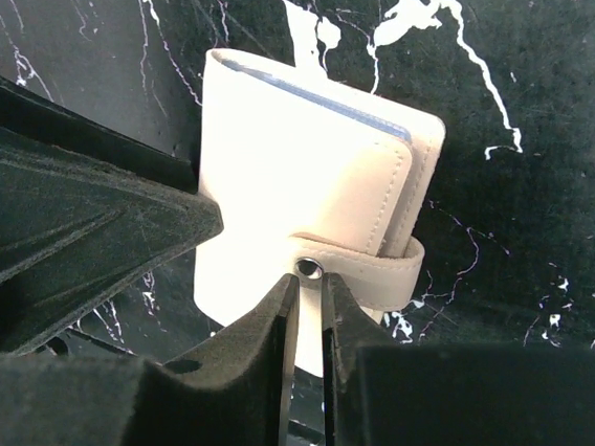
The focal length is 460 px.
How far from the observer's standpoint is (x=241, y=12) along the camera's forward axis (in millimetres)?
145

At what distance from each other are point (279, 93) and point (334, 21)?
2.6 centimetres

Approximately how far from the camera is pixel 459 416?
0.030 m

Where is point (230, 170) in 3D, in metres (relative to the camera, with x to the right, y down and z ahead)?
(-0.022, -0.017, 0.153)

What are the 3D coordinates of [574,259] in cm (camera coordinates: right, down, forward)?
(8.0, 1.0, 12.4)

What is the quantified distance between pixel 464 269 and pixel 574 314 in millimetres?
35

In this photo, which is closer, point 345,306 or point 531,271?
point 345,306

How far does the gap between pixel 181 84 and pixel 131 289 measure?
0.429ft

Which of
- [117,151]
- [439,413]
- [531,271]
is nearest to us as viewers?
[439,413]

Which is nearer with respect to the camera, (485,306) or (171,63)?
(485,306)

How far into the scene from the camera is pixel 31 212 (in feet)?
0.420

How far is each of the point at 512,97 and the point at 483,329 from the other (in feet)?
0.256

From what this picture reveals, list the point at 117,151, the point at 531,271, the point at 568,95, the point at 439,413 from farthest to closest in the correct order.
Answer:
the point at 117,151
the point at 531,271
the point at 568,95
the point at 439,413

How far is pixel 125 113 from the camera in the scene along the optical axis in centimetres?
19.3

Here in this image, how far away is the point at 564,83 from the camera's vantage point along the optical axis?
107 mm

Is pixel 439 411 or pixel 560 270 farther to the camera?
pixel 560 270

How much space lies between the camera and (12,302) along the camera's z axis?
13.7cm

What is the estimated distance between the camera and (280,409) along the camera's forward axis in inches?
4.45

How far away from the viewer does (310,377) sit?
0.687ft

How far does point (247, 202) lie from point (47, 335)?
7.1 centimetres

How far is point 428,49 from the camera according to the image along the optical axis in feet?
0.396

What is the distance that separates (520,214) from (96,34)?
0.167 m

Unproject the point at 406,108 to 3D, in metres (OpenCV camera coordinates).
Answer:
(0.031, -0.032, 0.127)
